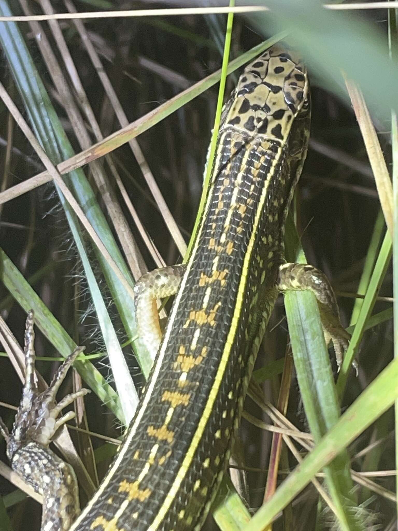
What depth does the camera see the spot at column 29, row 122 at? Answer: 152 mm
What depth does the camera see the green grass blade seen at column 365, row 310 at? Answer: 130 mm
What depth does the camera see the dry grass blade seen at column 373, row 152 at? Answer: 127 mm
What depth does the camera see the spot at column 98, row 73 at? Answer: 163 mm
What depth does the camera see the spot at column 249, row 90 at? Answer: 141 mm
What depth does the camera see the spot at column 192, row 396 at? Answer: 122 mm
